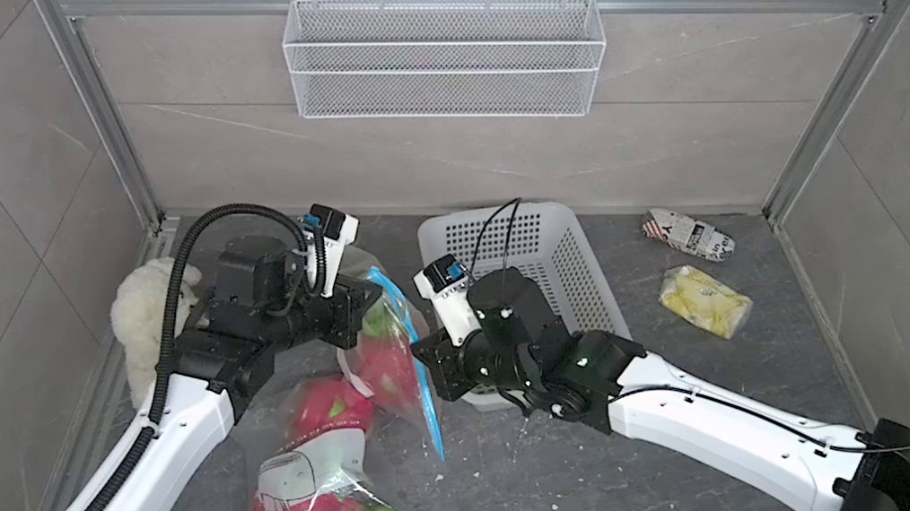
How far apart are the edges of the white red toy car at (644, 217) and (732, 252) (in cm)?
15.9
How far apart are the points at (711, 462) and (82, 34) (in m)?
1.014
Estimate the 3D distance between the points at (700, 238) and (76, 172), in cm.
104.7
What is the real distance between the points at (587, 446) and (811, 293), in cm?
56.1
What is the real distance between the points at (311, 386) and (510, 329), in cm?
38.9
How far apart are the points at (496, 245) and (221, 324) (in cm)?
60.9
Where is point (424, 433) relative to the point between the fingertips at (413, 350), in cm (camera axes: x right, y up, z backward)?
1.4, -10.2, -0.6
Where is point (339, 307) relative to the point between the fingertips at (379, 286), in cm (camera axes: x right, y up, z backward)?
-3.4, -1.9, 9.9
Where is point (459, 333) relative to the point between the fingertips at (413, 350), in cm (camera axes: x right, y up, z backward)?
5.1, 3.2, 9.8
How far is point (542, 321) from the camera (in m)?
0.607
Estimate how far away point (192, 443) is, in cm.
51.1
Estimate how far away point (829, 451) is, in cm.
46.3
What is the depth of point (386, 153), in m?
1.165
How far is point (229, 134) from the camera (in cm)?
113.0
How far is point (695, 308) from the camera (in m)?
1.060
